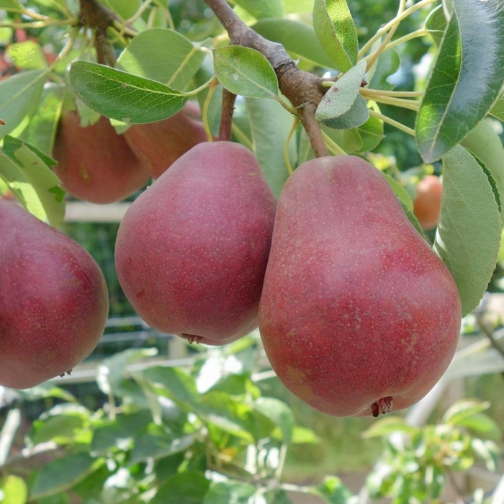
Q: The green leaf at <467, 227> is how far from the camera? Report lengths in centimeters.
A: Around 35.1 cm.
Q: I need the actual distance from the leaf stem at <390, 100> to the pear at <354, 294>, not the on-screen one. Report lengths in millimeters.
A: Around 90 mm.
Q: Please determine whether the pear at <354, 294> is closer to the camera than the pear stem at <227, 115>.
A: Yep.
